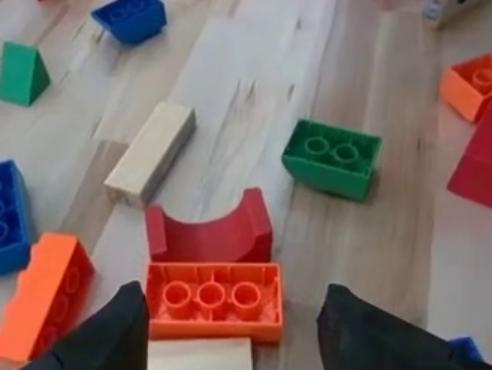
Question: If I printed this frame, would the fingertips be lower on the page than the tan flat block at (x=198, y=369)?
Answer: no

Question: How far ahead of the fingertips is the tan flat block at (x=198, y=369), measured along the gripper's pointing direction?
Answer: 8.0 centimeters

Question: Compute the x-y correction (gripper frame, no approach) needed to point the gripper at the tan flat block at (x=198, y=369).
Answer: left by 0.6 centimeters, down by 7.4 centimeters

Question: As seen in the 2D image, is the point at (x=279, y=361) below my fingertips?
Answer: yes

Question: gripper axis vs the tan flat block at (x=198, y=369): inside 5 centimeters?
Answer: no

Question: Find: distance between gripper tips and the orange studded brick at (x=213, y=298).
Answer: 12.0 centimeters

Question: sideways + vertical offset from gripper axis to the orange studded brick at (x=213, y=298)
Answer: right by 0.2 centimeters, down by 5.4 centimeters

